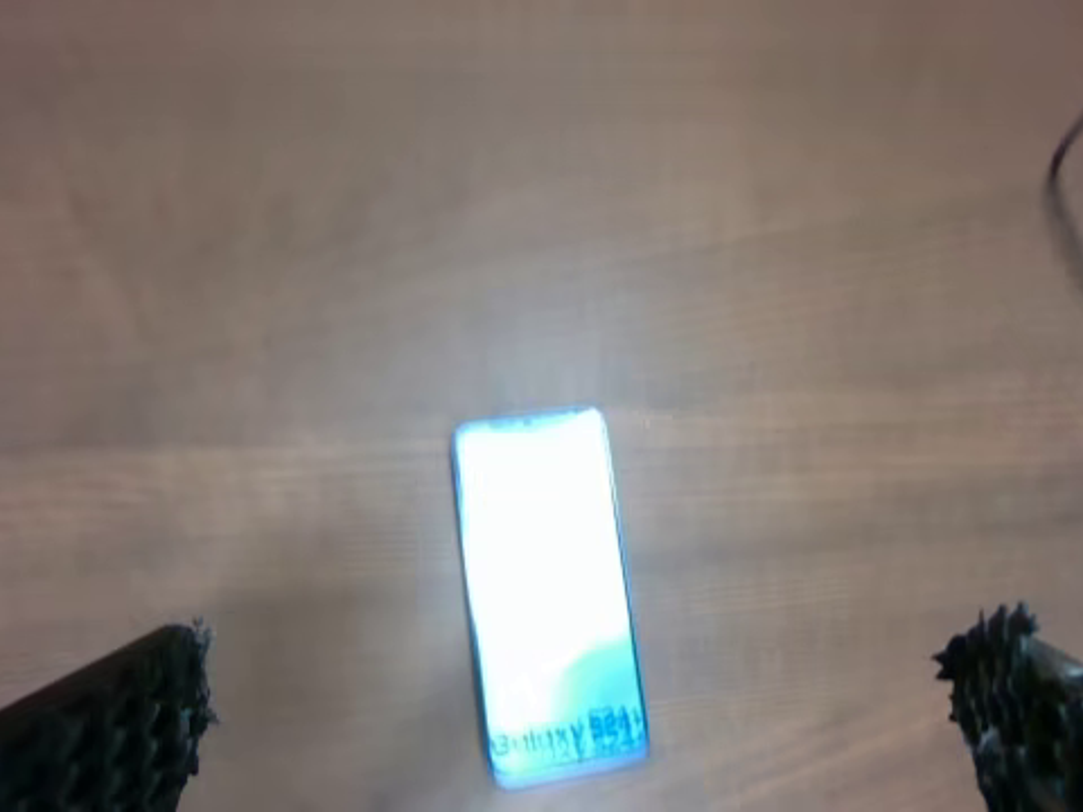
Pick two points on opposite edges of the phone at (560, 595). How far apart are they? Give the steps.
True span ≈ 7.7 cm
Edges: (469, 607), (626, 587)
Span in pixels = √((626 - 469)² + (607 - 587)²) = 158 px
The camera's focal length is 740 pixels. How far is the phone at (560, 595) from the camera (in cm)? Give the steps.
Depth = focal length × true span / span in pixels = 740 × 7.7 / 158 = 36.1 cm
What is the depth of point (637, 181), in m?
0.42
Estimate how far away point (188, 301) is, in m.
0.35
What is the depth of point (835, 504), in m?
0.39
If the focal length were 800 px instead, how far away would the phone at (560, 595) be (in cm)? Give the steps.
Depth = focal length × true span / span in pixels = 800 × 7.7 / 158 = 39.0 cm
